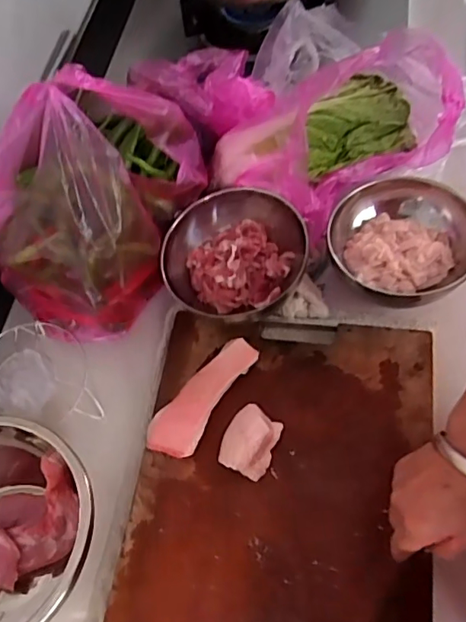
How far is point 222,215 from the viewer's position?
65.7cm

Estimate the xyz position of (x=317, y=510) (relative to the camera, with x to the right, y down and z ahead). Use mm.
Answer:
(85, 202, 508)

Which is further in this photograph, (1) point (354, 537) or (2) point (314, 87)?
(2) point (314, 87)

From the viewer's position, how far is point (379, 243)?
63.2 centimetres

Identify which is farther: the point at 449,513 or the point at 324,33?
the point at 324,33

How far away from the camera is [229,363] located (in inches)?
22.86

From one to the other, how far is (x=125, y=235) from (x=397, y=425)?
36.4cm

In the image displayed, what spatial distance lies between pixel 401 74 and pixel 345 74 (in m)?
0.15

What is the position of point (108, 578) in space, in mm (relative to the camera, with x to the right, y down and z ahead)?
(-131, 280, 509)

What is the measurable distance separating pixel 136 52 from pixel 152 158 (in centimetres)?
49.8

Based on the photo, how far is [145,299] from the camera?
646mm

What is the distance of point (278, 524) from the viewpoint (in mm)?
502

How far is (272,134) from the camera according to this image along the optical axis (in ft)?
2.10

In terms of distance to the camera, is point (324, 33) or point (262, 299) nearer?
point (262, 299)

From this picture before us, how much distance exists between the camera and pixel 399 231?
2.147 feet

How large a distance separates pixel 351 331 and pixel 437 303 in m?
0.11

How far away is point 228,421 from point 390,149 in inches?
16.09

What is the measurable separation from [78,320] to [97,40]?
793 mm

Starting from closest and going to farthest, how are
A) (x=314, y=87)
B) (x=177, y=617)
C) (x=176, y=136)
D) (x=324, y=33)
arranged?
(x=177, y=617), (x=314, y=87), (x=176, y=136), (x=324, y=33)

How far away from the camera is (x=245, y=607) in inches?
18.20

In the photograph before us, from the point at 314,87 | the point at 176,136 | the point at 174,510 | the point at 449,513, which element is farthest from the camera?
the point at 176,136

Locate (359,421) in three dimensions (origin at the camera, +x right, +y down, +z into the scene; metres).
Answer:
(0.135, 0.120, 0.554)

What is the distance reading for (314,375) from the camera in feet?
1.90
